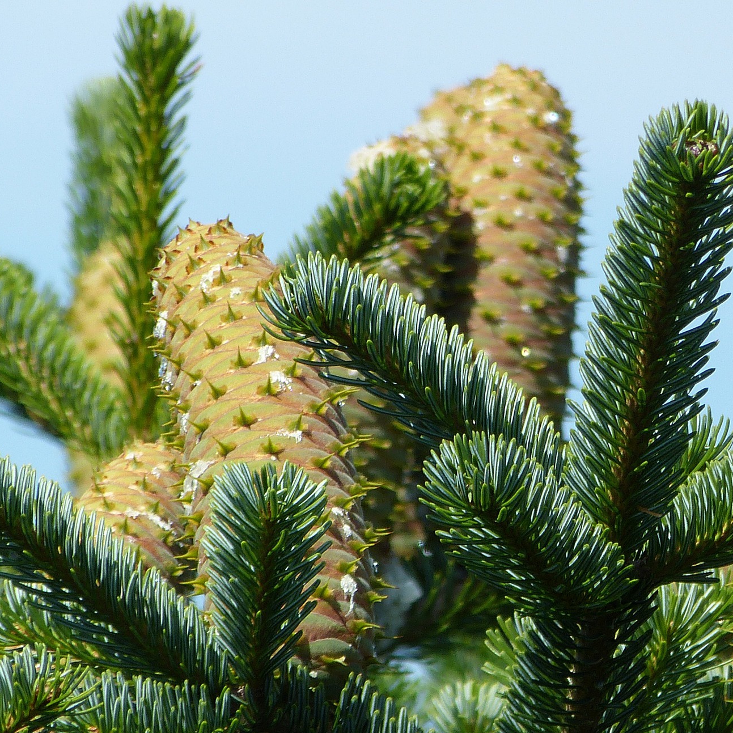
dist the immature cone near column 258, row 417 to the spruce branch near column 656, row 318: 13 cm.
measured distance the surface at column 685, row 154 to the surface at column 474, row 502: 10 cm.
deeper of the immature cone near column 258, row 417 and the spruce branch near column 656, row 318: The immature cone.
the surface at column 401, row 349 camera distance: 40 cm.
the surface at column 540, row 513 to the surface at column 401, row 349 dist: 5 cm.
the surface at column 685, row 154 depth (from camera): 38 cm.
